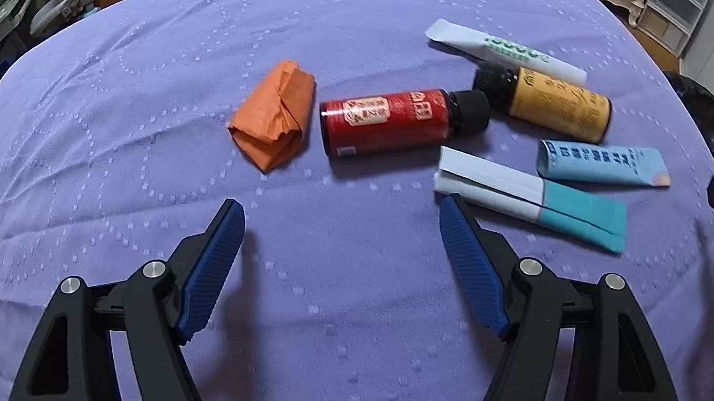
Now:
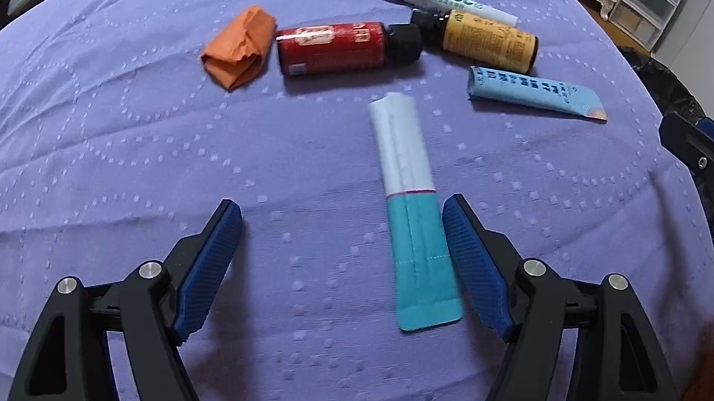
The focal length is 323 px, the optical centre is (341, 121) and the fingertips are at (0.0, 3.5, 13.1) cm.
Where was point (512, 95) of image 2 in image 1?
[585, 174]
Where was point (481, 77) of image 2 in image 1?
[555, 156]
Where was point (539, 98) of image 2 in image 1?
[610, 173]
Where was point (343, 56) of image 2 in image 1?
[401, 136]
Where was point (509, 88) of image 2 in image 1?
[582, 166]
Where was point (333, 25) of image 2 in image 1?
[388, 96]
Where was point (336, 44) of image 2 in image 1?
[393, 122]
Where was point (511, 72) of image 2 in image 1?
[582, 143]
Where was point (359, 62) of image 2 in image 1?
[419, 140]
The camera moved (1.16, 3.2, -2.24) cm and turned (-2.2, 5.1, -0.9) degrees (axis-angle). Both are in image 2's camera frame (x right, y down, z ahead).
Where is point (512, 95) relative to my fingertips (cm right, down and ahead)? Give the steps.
Match in image 1: (585, 174)
Lens distortion: too large to triangulate
Depth by eye ≈ 14.0 cm
Right of the camera ≈ 8.2 cm
Down from the camera ≈ -1.2 cm
Offset = (right, down, depth) − fingertips = (8.2, -1.2, 14.0) − (0.0, 3.5, 13.1) = (8.2, -4.7, 0.9) cm
Between the fingers? no
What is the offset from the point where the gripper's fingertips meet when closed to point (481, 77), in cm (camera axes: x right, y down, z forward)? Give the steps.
Match in image 1: (555, 156)
Lens distortion: too large to triangulate
Depth by eye ≈ 14.2 cm
Right of the camera ≈ 6.7 cm
Down from the camera ≈ -2.1 cm
Offset = (right, down, depth) − fingertips = (6.7, -2.1, 14.2) − (0.0, 3.5, 13.1) = (6.7, -5.6, 1.1) cm
Between the fingers? no
